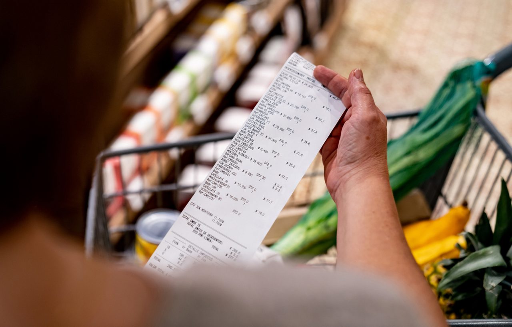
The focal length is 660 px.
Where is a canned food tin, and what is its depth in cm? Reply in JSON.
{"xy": [153, 231], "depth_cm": 103.3}
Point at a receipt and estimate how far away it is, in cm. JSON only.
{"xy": [253, 174], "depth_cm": 82.6}
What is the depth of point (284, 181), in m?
0.823
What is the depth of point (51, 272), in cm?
55.8
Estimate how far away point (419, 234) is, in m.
1.112
